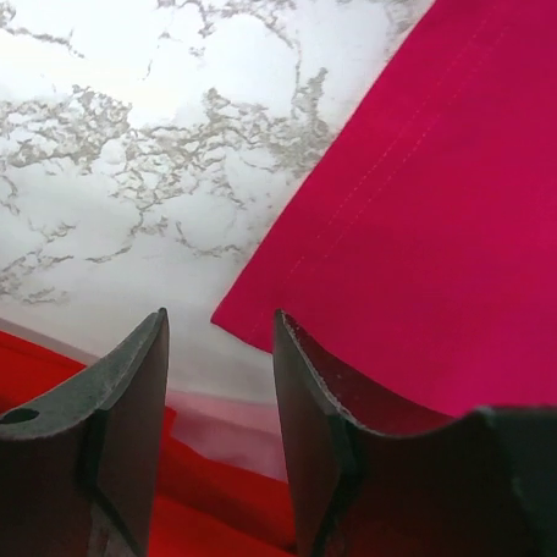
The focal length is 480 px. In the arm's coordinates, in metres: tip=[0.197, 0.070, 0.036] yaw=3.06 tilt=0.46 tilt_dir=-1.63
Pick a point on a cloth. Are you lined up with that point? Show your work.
Cloth: pixel (442, 252)
Going straight down, the gripper lands at: (220, 289)
Gap right in the image ≈ 0.076 m
Gap up in the image ≈ 0.017 m
Image right, in the arm's axes = (cos(yaw), sin(yaw)) = (cos(3.06), sin(3.06)) = (-0.997, 0.082)
Image up, in the arm's axes = (-sin(yaw), cos(yaw)) = (-0.082, -0.997)
Move = gap right × image right + gap up × image up = 0.076 × (-0.997, 0.082) + 0.017 × (-0.082, -0.997) = (-0.077, -0.011) m
Goal = tip + move = (0.197, 0.070) + (-0.077, -0.011) = (0.120, 0.059) m
Distance to move = √((-0.077)² + (-0.011)²) = 0.078 m
Lined up (within 0.02 m)? 0.078 ≥ 0.02, so no
